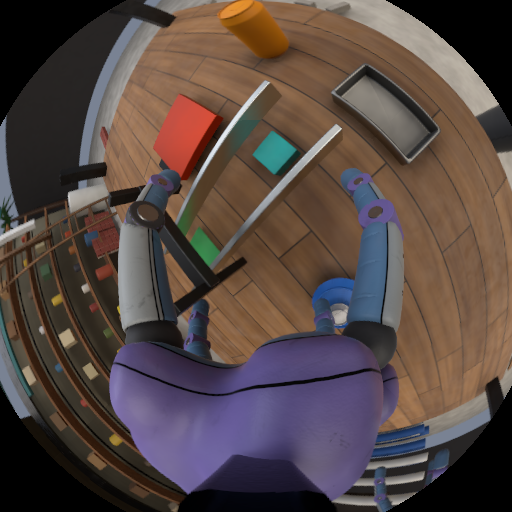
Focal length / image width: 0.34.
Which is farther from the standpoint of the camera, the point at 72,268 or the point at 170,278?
the point at 72,268

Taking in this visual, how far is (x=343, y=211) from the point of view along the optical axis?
22.5cm

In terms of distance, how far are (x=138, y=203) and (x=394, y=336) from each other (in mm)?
125

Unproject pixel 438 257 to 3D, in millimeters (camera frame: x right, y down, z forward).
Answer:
(287, 2, 163)

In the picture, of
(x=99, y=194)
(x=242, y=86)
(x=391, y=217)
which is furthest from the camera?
(x=99, y=194)

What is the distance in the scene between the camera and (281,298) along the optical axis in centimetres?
33.4

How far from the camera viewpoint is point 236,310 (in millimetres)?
413

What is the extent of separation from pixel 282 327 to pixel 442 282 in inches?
13.44

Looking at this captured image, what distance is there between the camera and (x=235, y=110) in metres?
0.23

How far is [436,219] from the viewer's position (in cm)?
15.0

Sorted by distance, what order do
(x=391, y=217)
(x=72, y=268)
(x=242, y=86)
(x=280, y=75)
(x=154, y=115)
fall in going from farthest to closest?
(x=72, y=268), (x=154, y=115), (x=242, y=86), (x=280, y=75), (x=391, y=217)

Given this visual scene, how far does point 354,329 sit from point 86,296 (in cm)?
348.6

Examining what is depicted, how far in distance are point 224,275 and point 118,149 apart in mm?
767

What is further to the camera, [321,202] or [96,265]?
[96,265]

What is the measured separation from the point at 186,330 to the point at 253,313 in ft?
8.30

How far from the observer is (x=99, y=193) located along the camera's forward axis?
2.29 metres

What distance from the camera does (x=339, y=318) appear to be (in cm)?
22.0

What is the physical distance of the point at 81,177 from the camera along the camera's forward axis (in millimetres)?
468

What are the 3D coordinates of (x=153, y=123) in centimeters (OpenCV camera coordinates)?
(-29.6, -38.2, 33.2)

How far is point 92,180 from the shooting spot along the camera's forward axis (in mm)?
3053

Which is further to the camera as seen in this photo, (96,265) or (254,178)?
(96,265)

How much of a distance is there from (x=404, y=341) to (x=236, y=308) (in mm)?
397

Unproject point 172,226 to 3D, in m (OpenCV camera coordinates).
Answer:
(-0.104, -0.037, 0.195)
